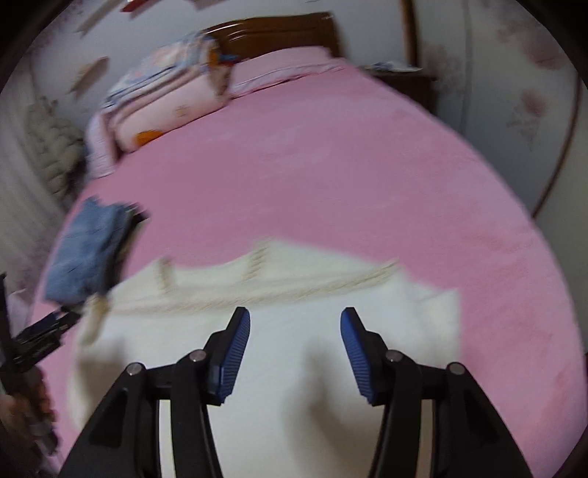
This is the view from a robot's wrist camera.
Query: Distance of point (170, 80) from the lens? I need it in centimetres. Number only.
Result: 69.7
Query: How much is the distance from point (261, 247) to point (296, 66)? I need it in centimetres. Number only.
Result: 114.6
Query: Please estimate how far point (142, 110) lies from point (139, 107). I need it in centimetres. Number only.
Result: 3.2
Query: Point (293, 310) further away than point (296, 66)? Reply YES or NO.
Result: NO
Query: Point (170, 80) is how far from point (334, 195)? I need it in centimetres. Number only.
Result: 103.9
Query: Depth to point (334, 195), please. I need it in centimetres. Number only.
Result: 33.7
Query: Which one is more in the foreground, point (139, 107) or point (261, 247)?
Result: point (261, 247)
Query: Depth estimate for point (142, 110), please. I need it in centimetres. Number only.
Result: 77.0
